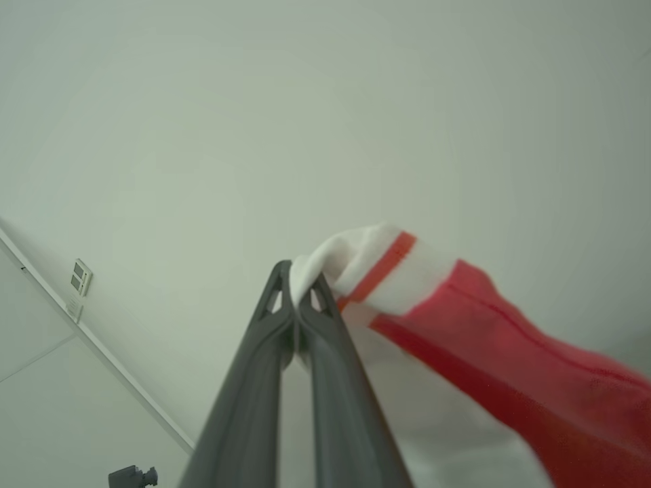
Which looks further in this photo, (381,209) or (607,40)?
(381,209)

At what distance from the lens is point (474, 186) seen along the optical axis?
0.545m

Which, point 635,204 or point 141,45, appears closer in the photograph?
point 635,204

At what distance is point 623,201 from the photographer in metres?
0.487

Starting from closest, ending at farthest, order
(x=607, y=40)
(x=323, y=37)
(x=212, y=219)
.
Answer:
(x=607, y=40)
(x=323, y=37)
(x=212, y=219)

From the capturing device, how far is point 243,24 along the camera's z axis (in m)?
0.568

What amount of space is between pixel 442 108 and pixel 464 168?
0.097m

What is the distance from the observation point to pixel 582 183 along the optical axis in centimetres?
49.6

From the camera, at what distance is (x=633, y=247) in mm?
504

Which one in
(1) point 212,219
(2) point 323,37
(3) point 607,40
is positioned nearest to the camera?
(3) point 607,40

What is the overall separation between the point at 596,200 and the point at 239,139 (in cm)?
58.9

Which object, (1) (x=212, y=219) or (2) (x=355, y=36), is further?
(1) (x=212, y=219)

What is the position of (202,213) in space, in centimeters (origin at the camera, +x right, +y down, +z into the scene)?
(-27.7, -6.9, 73.1)

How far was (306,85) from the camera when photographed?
57.1cm

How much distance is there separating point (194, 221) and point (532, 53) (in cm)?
66.2

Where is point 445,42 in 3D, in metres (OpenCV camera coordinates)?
(0.168, -0.283, 0.481)

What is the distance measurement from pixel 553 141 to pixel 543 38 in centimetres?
13.4

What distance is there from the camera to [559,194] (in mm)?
511

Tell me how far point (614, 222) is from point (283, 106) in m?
0.535

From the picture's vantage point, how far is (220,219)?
0.726m

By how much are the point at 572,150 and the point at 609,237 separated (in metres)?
0.139

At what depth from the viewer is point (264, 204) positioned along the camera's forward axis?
0.684m

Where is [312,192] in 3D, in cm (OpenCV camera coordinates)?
(-2.4, -9.9, 64.0)
